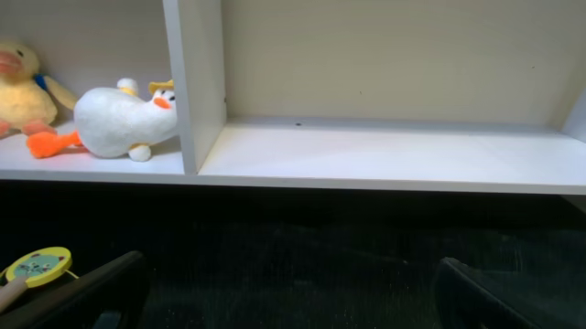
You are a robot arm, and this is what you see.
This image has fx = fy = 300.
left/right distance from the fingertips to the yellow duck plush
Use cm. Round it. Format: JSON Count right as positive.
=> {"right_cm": -34}
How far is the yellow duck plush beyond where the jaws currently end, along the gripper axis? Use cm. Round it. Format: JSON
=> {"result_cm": 29}
